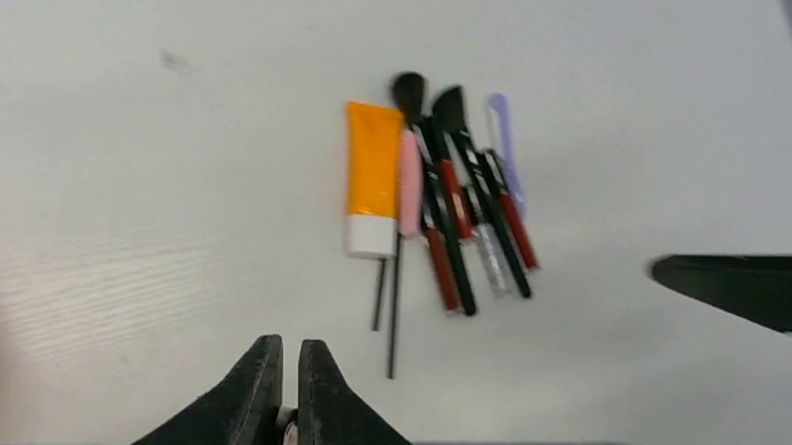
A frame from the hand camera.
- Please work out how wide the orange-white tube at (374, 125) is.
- 0.035 m
